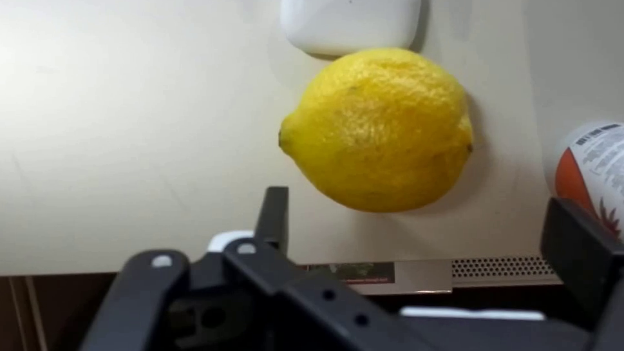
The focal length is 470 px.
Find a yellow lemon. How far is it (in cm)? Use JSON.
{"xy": [377, 129], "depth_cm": 16.9}
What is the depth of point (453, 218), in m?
0.235
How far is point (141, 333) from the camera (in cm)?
8.5
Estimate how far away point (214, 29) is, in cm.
21.9
